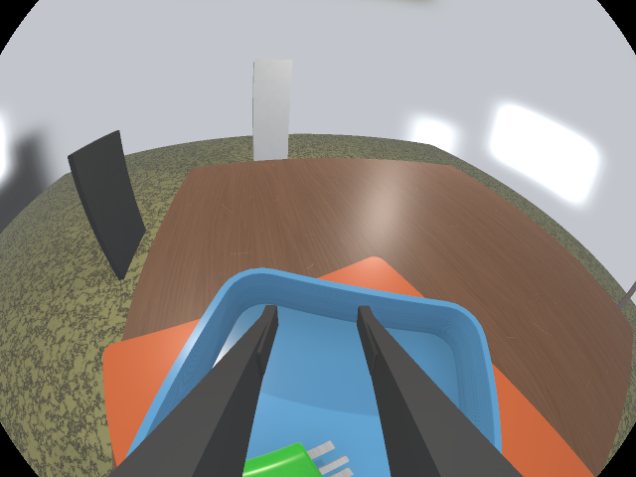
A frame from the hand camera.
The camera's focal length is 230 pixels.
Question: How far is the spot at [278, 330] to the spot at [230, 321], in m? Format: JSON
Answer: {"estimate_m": 0.041}

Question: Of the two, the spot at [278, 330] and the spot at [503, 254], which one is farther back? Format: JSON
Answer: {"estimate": "spot at [503, 254]"}

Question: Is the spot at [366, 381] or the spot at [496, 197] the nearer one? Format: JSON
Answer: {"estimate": "spot at [366, 381]"}

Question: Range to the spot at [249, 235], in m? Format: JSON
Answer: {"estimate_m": 0.283}

